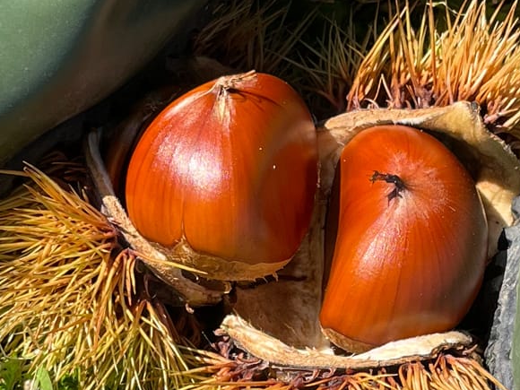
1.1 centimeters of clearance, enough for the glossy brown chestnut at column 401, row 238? no
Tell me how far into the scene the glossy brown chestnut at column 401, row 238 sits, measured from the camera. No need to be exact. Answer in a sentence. Along the camera's viewing axis, the glossy brown chestnut at column 401, row 238 is 23 centimeters out.
